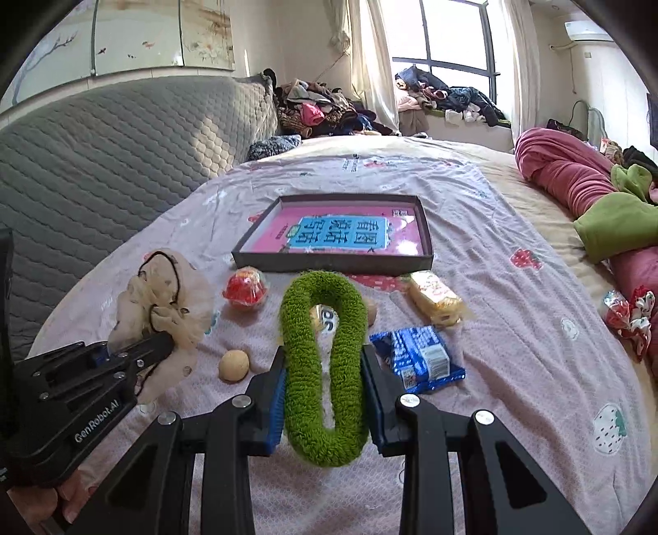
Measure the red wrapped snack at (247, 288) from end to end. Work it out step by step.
Physical size ≈ 5.0 cm
Edge pixels: (228, 279), (266, 297)
Apparent size = √((266 − 228)² + (297 − 279)²) = 42 px
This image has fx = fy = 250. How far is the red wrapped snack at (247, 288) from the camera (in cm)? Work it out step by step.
Distance from the camera = focal length × physical size ÷ apparent size = 250 × 5.0 ÷ 42 = 29.8 cm
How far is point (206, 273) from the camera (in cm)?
38.5
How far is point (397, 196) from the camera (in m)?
0.49
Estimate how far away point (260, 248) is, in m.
0.43
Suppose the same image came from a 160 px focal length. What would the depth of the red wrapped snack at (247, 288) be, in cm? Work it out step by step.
Distance from the camera = focal length × physical size ÷ apparent size = 160 × 5.0 ÷ 42 = 19.0 cm
